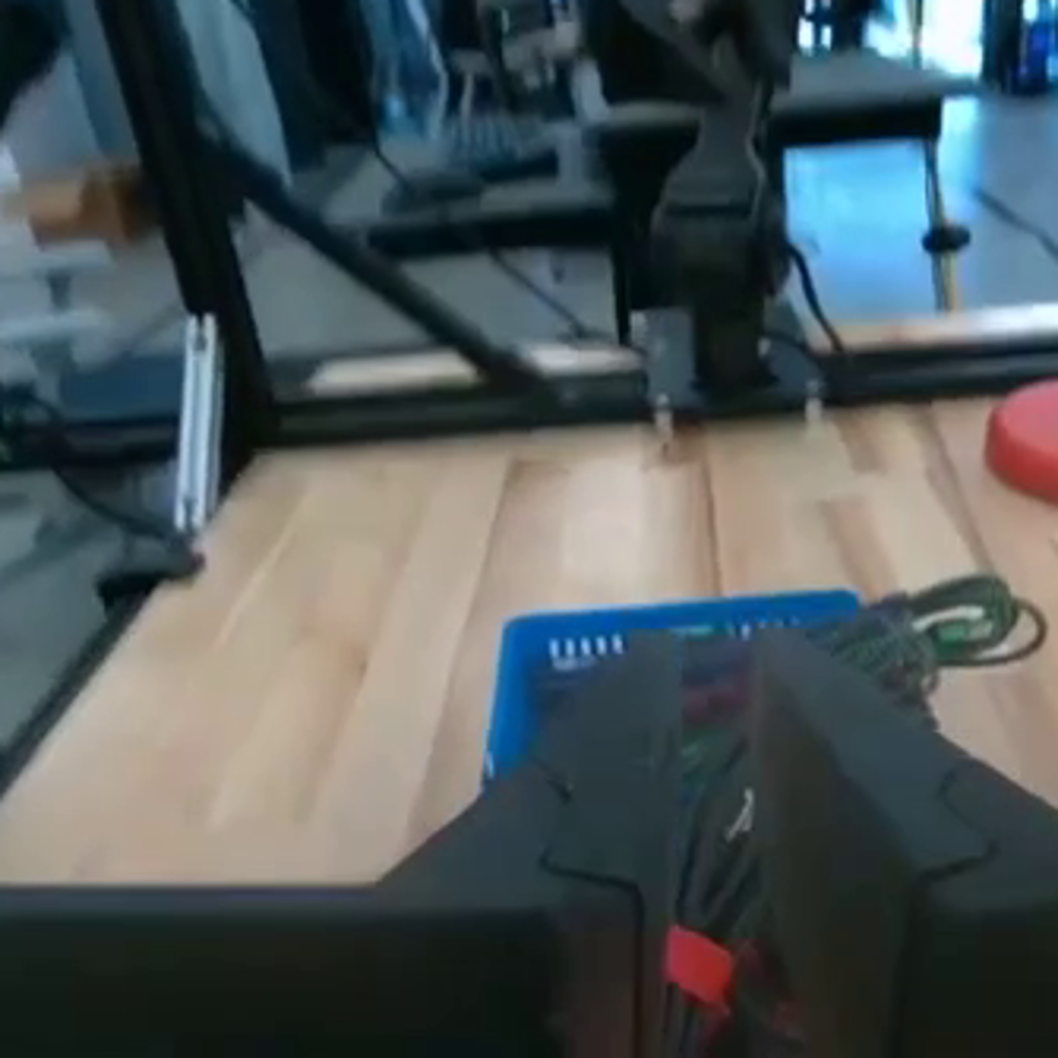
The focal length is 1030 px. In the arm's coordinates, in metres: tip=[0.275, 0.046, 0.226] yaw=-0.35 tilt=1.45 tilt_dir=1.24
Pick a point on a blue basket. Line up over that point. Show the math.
Blue basket: at (570, 642)
Going straight down, the gripper lands: below the image
Gap right in the image ≈ -0.050 m
Gap up in the image ≈ 0.278 m
Image right, in the arm's axes = (cos(yaw), sin(yaw)) = (cos(-0.35), sin(-0.35)) = (0.939, -0.343)
Image up, in the arm's axes = (-sin(yaw), cos(yaw)) = (0.343, 0.939)
Move = gap right * image right + gap up * image up = -0.050 * (0.939, -0.343) + 0.278 * (0.343, 0.939) = (0.048, 0.278) m
New position = tip + move = (0.275, 0.046) + (0.048, 0.278) = (0.323, 0.324) m
Distance to move = sqrt(0.048^2 + 0.278^2) = 0.282 m
Lined up to begin with (within 0.02 m)? 0.282 >= 0.02, so no
